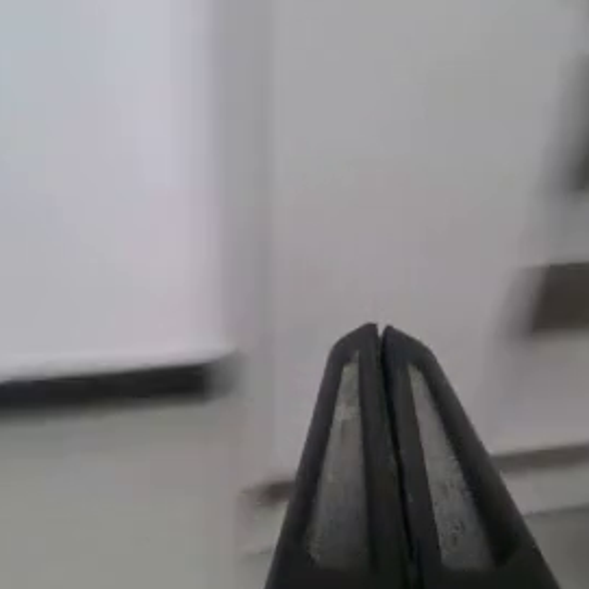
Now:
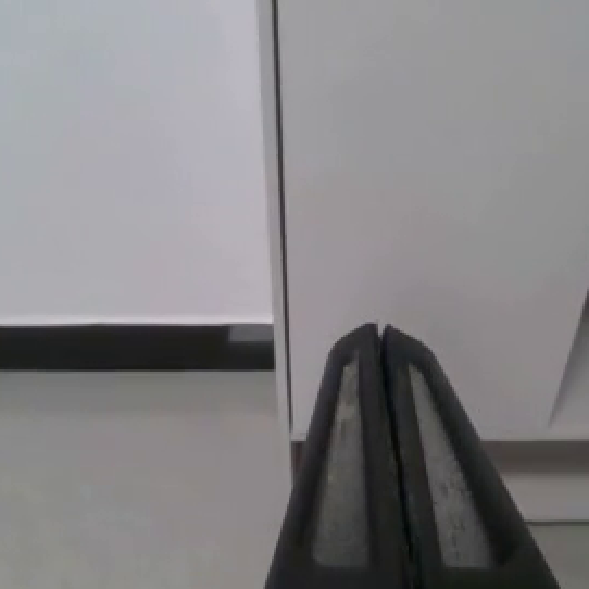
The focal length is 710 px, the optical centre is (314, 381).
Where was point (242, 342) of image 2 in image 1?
[188, 374]
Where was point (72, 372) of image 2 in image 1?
[21, 415]
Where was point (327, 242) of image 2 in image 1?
[293, 320]
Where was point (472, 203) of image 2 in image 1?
[419, 280]
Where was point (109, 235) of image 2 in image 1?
[54, 287]
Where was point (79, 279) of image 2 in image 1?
[24, 329]
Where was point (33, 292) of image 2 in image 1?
out of view
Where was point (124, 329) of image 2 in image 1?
[72, 371]
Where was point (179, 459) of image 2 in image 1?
[142, 495]
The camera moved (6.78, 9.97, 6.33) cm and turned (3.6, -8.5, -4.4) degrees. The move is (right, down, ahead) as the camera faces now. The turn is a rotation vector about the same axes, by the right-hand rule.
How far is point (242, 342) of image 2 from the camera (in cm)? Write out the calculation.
Match in image 1: (188, 374)
Lens distortion: small
Corrected for the turn = (188, 374) rotated by (-3.6, 8.5, 4.4) degrees = (294, 413)
Parallax in y = 413 - 342 = 71 px
Pixels from centre = 413 - 381 = 32 px
Depth = (focal length * move down - pixels from centre * move ahead) / parallax = (710 * 9.97 - 32 * 6.33) / 71 = (7078.7 - 202.56) / 71 = 6876.14 / 71 = 96.8 cm
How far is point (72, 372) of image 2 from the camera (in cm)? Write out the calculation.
Match in image 1: (21, 415)
Lens distortion: small
Corrected for the turn = (21, 415) rotated by (-3.6, 8.5, 4.4) degrees = (134, 440)
Parallax in y = 440 - 372 = 68 px
Pixels from centre = 440 - 381 = 59 px
Depth = (focal length * move down - pixels from centre * move ahead) / parallax = (710 * 9.97 - 59 * 6.33) / 68 = (7078.7 - 373.47) / 68 = 6705.23 / 68 = 98.6 cm
